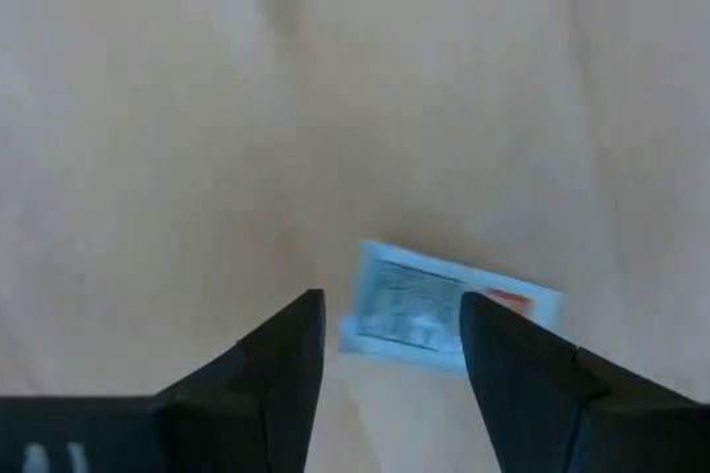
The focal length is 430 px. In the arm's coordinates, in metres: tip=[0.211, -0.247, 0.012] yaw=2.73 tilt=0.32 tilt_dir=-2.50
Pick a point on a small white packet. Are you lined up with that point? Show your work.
Small white packet: at (401, 323)
Where the gripper would land: (397, 310)
Offset right in the picture ≈ 0.001 m
Offset up in the picture ≈ -0.004 m
Picture right, in the arm's axes = (cos(yaw), sin(yaw)) = (cos(2.73), sin(2.73)) = (-0.916, 0.400)
Picture up, in the arm's axes = (-sin(yaw), cos(yaw)) = (-0.400, -0.916)
Move = offset right × picture right + offset up × picture up = 0.001 × (-0.916, 0.400) + (-0.004) × (-0.400, -0.916) = (0.001, 0.004) m
Goal = tip + move = (0.211, -0.247) + (0.001, 0.004) = (0.212, -0.243) m
Distance to move = √(0.001² + 0.004²) = 0.004 m
Lined up (within 0.02 m)? 0.004 < 0.02, so yes
